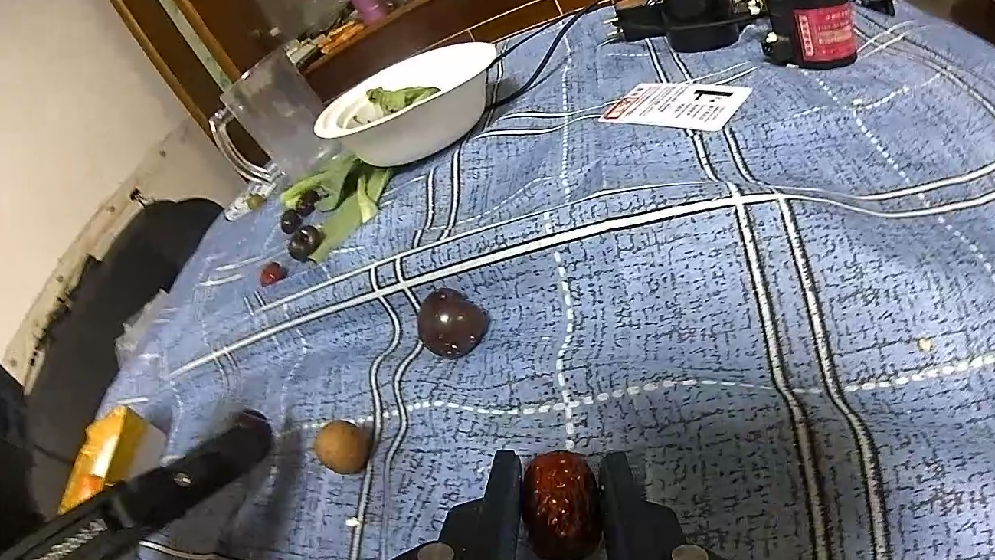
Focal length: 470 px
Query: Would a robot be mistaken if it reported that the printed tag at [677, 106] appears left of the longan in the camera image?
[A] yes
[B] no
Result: [A] yes
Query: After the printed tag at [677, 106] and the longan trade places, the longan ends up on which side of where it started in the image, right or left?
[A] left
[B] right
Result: [B] right
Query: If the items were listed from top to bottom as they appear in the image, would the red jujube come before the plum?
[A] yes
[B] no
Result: [B] no
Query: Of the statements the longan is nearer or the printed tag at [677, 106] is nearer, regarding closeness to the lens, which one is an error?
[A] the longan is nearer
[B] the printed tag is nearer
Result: [B] the printed tag is nearer
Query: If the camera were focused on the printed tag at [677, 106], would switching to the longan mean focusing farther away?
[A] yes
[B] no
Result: [B] no
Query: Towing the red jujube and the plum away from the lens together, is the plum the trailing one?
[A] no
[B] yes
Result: [A] no
